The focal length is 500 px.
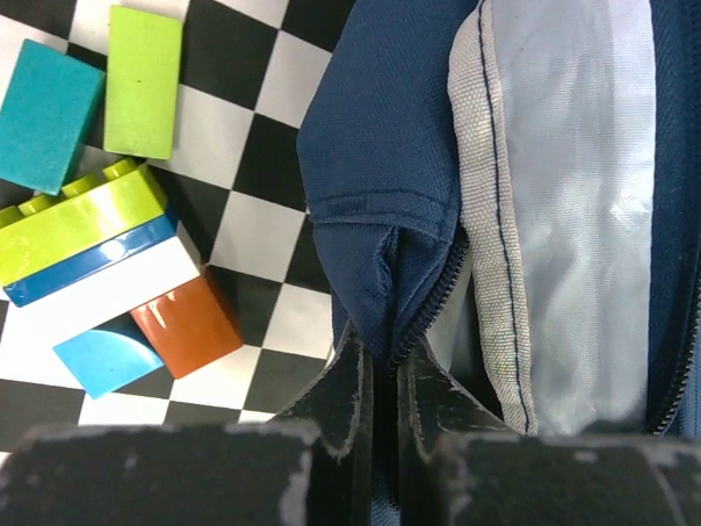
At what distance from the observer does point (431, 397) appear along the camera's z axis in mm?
85

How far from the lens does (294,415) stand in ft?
0.26

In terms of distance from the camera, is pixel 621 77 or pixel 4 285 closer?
pixel 621 77

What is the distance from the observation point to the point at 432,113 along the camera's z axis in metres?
0.11

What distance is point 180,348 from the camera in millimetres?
220

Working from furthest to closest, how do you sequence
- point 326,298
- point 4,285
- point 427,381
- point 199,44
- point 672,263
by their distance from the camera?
1. point 326,298
2. point 199,44
3. point 4,285
4. point 672,263
5. point 427,381

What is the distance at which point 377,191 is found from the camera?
0.11m

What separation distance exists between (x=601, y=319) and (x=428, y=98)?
65mm

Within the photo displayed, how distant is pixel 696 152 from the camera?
0.352 ft

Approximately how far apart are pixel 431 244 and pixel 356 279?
1.8 centimetres

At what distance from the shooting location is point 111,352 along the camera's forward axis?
0.701 ft

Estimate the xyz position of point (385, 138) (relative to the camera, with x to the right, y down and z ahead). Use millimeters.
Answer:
(8, -28, 112)

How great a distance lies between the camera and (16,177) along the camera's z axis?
19.3cm

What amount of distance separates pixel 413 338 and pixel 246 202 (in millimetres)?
152

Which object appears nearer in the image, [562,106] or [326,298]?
[562,106]

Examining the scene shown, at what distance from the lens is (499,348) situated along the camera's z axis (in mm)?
115

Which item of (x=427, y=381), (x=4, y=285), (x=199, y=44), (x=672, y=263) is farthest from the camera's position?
(x=199, y=44)

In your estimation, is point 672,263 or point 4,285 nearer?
point 672,263

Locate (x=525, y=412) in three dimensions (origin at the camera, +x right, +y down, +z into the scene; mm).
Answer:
(42, 36, 117)

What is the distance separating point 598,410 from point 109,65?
0.665 feet

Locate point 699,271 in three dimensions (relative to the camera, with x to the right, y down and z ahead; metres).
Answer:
(0.084, 0.002, 0.113)

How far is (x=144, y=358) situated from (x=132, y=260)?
0.141 feet
